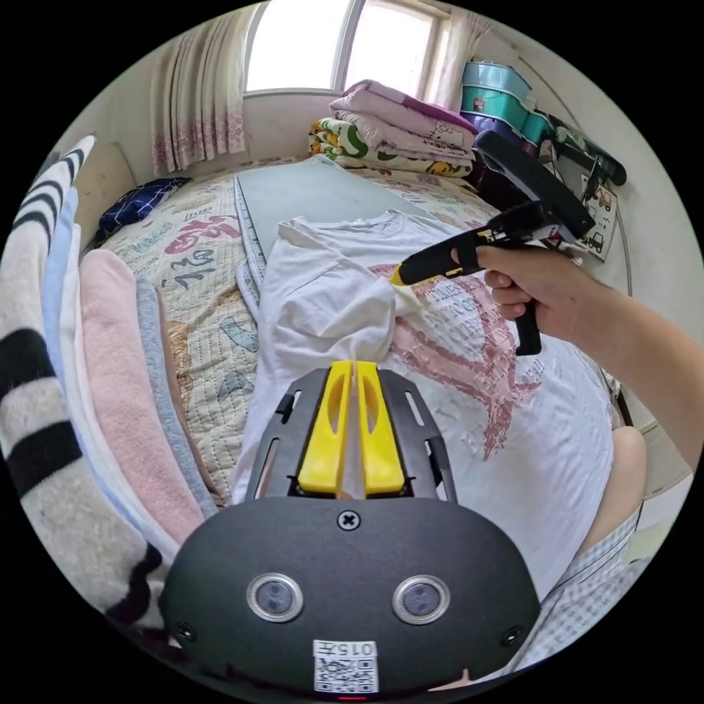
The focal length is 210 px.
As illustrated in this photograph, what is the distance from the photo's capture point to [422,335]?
0.39 metres

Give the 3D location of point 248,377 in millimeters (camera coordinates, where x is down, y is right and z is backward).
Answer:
(32, -192, -346)

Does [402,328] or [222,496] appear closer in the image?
[222,496]

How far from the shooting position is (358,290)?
427mm

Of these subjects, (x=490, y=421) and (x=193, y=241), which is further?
(x=193, y=241)

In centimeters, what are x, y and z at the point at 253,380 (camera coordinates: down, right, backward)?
(3.8, -18.0, -34.4)

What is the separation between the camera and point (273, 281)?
1.372 feet

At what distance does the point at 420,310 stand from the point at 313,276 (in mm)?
248

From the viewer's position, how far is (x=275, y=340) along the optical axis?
35.5cm

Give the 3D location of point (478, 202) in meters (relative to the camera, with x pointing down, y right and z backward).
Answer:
(-1.485, 1.176, -1.390)

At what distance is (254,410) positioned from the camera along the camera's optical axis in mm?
314

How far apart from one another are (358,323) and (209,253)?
0.56 m

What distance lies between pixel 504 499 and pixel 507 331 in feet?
1.29

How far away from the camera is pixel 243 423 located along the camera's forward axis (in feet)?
1.00

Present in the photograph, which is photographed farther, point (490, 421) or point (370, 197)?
point (370, 197)

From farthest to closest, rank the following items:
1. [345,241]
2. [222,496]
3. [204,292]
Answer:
[345,241] > [204,292] > [222,496]

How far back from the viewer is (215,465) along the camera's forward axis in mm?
262

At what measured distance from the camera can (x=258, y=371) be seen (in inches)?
13.38

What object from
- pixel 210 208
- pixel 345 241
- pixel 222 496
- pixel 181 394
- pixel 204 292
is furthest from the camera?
pixel 210 208

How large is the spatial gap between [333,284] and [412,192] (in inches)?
47.19

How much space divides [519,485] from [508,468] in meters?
0.05

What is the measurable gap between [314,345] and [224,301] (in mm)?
283

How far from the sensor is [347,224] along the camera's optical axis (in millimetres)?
591
